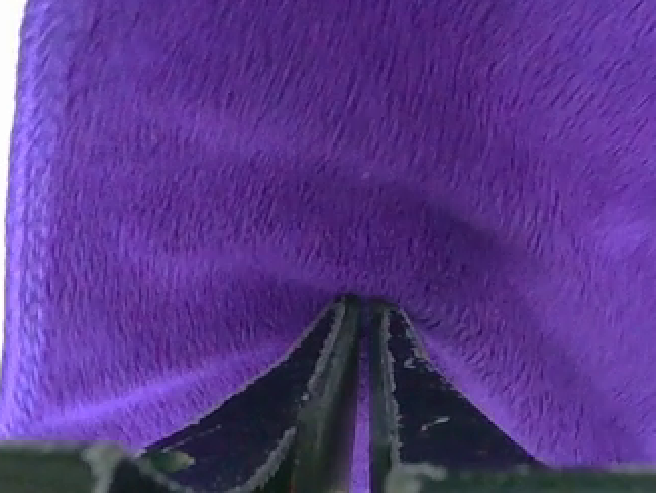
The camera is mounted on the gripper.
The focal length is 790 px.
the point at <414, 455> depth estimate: 0.08 meters
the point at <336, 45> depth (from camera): 0.12 meters
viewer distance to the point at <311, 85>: 0.13 meters
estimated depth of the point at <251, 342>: 0.16 meters
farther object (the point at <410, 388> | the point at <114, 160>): the point at <114, 160>
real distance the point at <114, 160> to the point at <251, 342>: 0.05 meters
